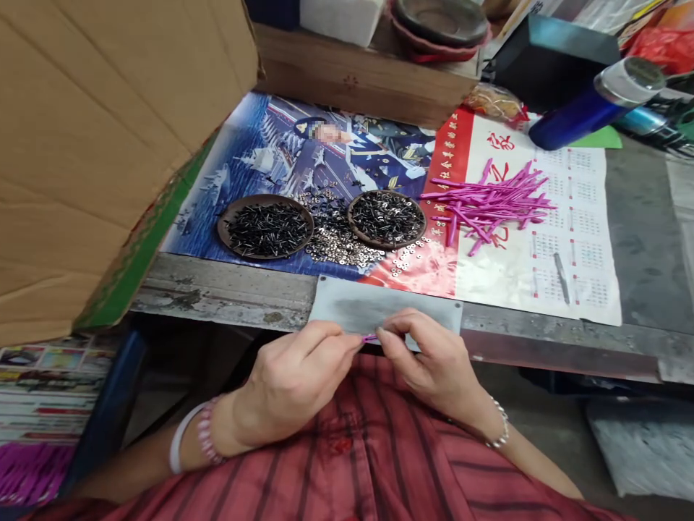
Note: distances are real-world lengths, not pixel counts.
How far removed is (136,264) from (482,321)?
439mm

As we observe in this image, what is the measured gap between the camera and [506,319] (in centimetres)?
33.5

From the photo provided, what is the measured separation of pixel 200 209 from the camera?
0.29 m

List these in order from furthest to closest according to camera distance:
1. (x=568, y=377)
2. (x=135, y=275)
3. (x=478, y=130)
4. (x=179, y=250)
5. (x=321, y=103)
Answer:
(x=568, y=377), (x=478, y=130), (x=321, y=103), (x=179, y=250), (x=135, y=275)

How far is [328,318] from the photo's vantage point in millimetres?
280

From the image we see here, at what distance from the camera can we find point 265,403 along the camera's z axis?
0.509 ft

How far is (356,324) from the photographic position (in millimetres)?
285

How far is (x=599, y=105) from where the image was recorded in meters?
0.38

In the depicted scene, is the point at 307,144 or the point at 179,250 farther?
the point at 307,144

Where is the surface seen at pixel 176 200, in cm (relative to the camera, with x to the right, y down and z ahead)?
(-20.8, -9.5, 26.9)

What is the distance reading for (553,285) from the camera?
1.193 feet

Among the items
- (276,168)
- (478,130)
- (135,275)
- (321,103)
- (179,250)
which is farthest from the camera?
(478,130)

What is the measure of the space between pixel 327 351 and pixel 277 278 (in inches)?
6.17

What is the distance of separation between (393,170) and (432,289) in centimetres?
25.3

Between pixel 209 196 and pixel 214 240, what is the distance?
0.270 ft

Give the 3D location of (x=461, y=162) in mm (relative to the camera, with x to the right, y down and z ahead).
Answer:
(192, -219, 394)

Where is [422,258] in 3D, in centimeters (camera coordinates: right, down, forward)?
(10.7, -0.4, 33.1)

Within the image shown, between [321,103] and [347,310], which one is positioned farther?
[321,103]

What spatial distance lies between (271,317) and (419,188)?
330 millimetres

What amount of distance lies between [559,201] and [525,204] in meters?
0.10

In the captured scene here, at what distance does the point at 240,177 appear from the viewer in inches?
12.41

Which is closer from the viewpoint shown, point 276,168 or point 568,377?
point 276,168

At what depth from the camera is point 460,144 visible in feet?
1.33
